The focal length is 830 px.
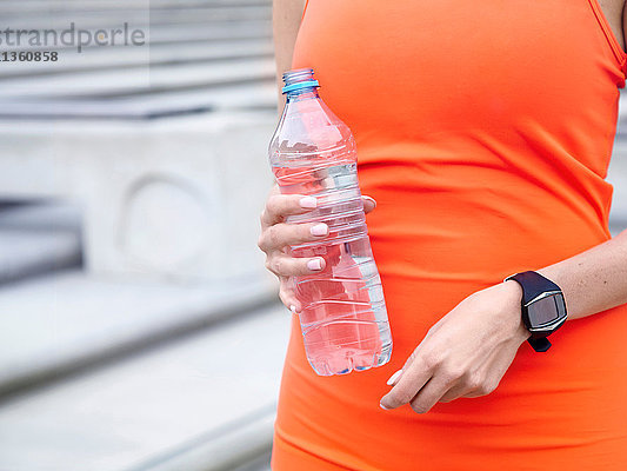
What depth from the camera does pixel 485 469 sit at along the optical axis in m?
1.15

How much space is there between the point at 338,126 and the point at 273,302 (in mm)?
4297

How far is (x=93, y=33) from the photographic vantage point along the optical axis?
5.91 meters

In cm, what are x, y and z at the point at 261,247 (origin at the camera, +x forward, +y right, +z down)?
(120, -7, 2)

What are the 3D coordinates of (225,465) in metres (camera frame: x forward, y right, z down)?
(3.51, -0.37, 0.97)

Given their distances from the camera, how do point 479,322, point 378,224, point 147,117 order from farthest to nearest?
1. point 147,117
2. point 378,224
3. point 479,322

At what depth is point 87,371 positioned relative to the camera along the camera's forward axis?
444cm

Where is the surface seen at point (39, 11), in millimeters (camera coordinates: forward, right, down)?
(5725, -1885, -1541)

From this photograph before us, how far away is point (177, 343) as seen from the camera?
483 centimetres

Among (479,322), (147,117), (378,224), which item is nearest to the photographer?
(479,322)

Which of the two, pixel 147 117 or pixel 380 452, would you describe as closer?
pixel 380 452

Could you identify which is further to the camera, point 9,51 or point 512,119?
point 9,51

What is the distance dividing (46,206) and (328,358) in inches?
234

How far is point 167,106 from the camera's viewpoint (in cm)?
609

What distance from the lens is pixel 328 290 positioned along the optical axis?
4.32ft

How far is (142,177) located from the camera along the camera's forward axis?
5535 millimetres

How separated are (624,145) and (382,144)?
21.4 ft

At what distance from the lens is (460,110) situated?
114 cm

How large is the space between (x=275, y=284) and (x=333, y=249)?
13.8 ft

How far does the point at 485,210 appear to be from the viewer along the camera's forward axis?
1.15 metres

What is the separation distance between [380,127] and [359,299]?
10.0 inches

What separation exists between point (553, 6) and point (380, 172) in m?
0.33
